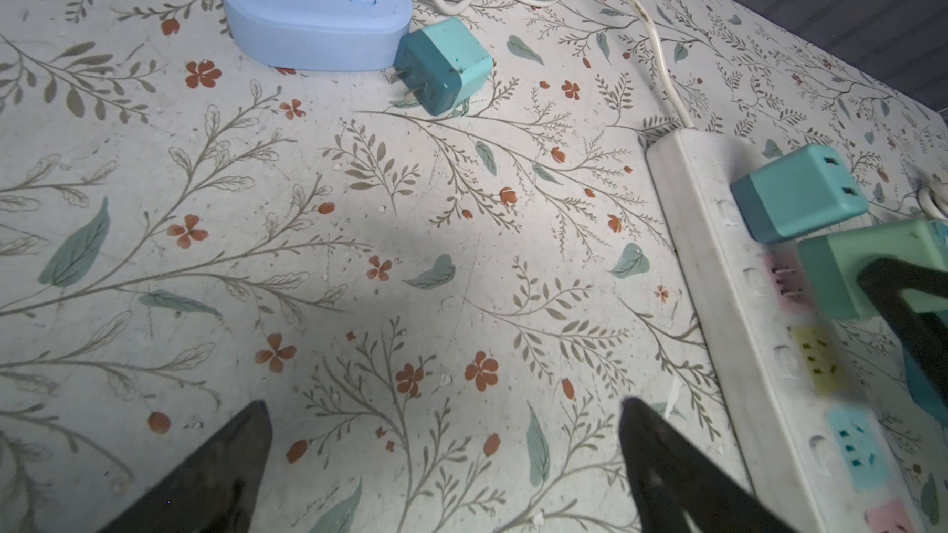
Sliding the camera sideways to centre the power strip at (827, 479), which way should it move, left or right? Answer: right
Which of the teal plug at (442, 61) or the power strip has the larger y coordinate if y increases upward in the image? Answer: the teal plug
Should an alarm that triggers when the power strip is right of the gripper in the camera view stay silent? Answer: no
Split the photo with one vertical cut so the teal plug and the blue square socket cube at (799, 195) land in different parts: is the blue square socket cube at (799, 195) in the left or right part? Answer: right
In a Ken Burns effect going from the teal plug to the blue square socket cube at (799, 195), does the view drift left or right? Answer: right
